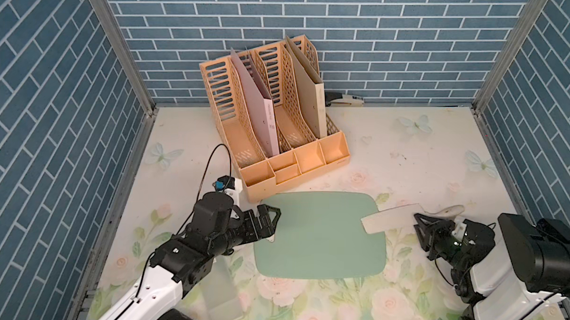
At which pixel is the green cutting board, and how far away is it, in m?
(316, 236), 0.927 m
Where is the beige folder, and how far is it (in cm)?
(313, 86), 86.8 cm
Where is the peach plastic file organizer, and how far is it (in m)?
(268, 100), 0.824 m
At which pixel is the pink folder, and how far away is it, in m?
(260, 106), 0.834 m
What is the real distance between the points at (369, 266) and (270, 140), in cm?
41.4
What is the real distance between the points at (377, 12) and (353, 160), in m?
0.443
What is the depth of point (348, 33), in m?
1.048
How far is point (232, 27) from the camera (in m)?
1.034
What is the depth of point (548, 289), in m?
0.521
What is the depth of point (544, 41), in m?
0.953
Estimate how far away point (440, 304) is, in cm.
82.5
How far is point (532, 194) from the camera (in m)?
1.007
